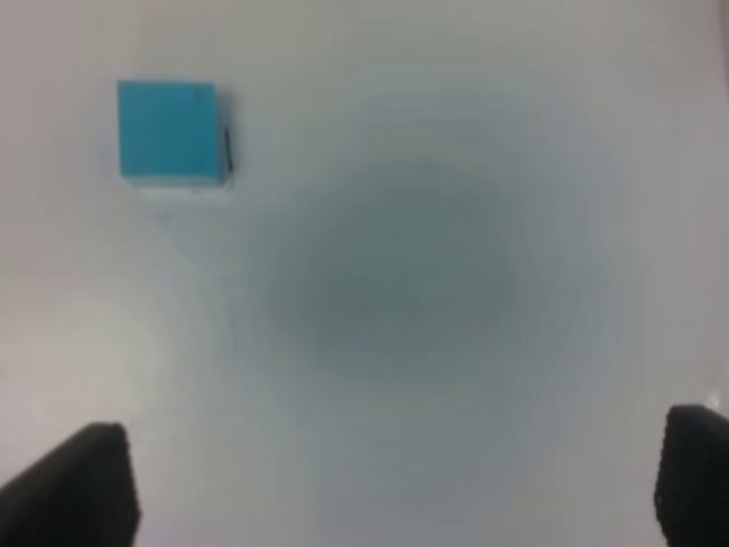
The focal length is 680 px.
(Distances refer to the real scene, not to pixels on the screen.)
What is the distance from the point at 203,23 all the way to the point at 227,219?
0.10 m

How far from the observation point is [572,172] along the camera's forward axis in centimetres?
36.7

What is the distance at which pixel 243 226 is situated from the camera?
13.32 inches

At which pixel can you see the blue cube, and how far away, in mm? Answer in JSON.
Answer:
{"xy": [169, 130], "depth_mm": 295}

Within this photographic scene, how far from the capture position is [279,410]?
0.34 m

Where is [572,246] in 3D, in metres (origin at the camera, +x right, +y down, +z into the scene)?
(0.111, -0.017, 0.364)

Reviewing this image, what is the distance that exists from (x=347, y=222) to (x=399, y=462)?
0.12 metres

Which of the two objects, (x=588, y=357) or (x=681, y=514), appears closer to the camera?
(x=681, y=514)

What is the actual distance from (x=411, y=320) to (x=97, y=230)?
0.520 ft

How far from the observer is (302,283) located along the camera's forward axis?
0.34 meters

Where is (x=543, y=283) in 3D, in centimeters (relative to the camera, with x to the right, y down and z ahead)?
(9.5, 0.3, 36.0)

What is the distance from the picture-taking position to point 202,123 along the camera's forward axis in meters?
0.30

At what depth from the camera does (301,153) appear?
346 millimetres

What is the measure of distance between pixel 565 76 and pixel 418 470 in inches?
8.68

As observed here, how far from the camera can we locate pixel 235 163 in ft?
1.11

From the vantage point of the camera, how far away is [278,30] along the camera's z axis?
34.8 centimetres
